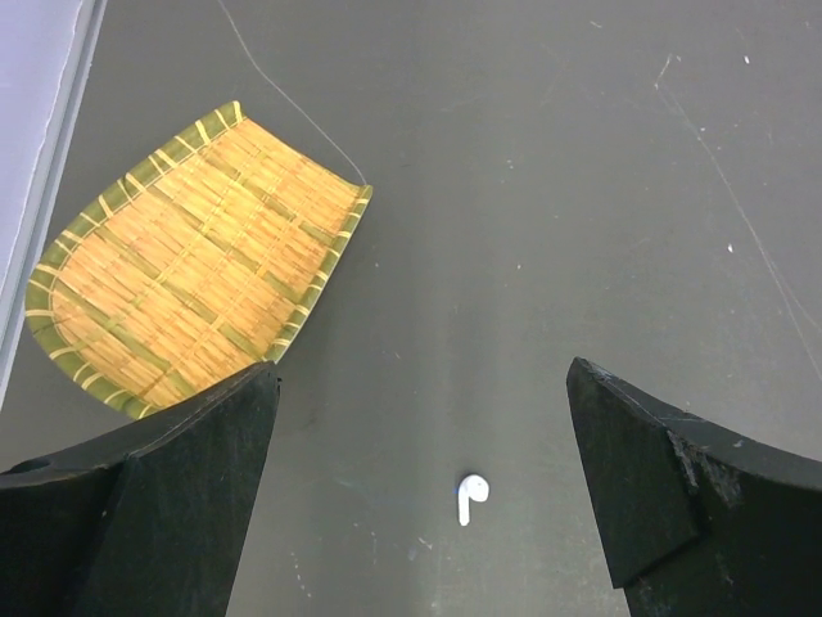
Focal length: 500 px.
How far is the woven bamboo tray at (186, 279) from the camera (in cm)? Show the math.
Real span ≈ 20.9 cm
Edges: (102, 401), (270, 135)
Span in pixels = √((270 - 102)² + (401 - 135)²) = 315 px
Depth = focal length × real span / span in pixels = 500 × 20.9 / 315 = 33.2 cm
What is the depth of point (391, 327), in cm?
35.6
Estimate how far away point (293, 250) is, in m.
0.348
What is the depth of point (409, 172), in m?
0.391
